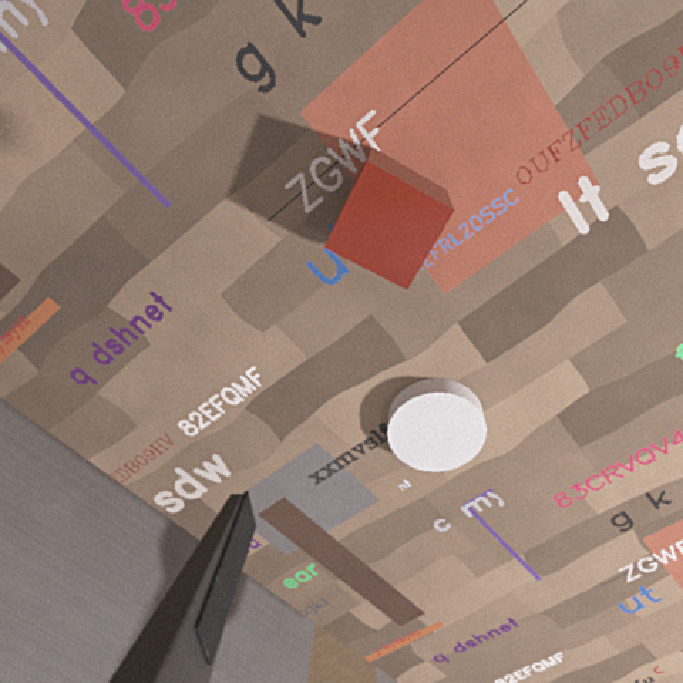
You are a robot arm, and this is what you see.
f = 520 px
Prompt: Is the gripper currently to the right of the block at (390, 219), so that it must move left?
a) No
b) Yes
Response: b

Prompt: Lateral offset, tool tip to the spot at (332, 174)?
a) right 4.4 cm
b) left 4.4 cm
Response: b

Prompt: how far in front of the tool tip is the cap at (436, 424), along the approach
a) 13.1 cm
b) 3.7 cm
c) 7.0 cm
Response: a

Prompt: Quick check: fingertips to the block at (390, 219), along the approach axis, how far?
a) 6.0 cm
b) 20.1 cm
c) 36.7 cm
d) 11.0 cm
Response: d

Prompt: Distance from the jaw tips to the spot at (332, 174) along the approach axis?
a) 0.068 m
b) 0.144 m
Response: b

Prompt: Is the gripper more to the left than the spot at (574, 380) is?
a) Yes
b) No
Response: a

